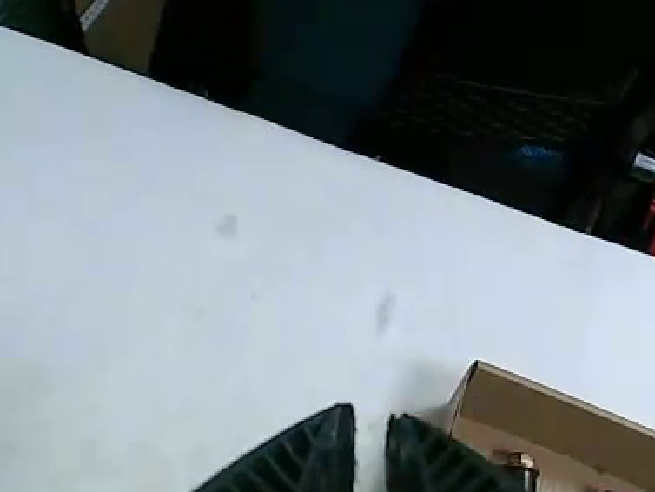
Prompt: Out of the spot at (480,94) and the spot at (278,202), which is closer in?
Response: spot at (278,202)

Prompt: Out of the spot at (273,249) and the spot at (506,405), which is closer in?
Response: spot at (506,405)

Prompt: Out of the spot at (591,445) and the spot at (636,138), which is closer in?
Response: spot at (591,445)

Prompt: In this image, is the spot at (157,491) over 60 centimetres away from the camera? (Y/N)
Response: N.

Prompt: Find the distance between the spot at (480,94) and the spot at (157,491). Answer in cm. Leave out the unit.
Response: 46.4

